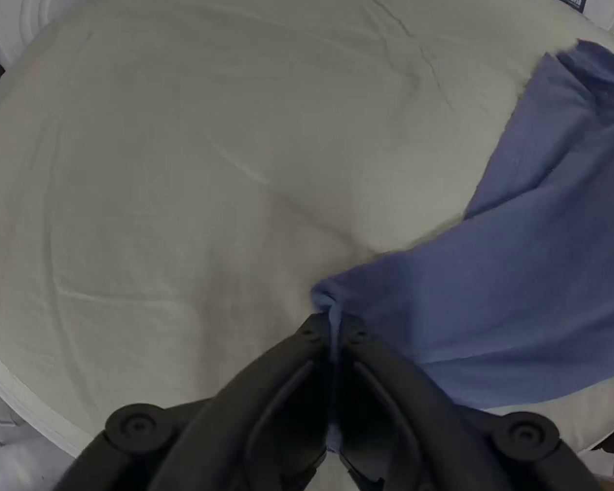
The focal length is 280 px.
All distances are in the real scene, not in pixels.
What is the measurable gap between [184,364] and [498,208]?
0.193 meters

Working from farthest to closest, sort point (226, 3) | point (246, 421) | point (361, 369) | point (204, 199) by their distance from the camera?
point (226, 3)
point (204, 199)
point (361, 369)
point (246, 421)

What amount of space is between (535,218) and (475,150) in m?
0.062

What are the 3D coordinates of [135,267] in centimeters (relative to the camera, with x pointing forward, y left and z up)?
(14.1, 9.8, -1.6)

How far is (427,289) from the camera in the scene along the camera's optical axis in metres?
0.132

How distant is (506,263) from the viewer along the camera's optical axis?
0.432ft

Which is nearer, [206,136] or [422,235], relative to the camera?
[422,235]

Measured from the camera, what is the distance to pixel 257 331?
0.129m

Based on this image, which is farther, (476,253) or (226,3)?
(226,3)

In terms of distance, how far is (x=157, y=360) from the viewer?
126mm

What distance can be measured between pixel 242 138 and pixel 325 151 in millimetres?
55

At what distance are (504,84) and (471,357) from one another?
239 millimetres

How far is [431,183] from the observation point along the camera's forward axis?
149mm

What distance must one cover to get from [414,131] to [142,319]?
201mm

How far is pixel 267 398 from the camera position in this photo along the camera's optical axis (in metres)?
0.067

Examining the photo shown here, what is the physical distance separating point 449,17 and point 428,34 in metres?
0.088

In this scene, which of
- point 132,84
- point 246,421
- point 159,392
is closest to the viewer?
point 246,421

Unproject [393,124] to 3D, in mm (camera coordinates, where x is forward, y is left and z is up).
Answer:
(164, -57, 79)

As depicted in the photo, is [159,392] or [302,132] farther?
[302,132]

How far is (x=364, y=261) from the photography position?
0.448 ft

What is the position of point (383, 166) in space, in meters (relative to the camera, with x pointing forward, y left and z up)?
(0.153, -0.045, 0.046)

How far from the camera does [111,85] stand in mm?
199

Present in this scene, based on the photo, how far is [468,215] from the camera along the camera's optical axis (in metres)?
0.142
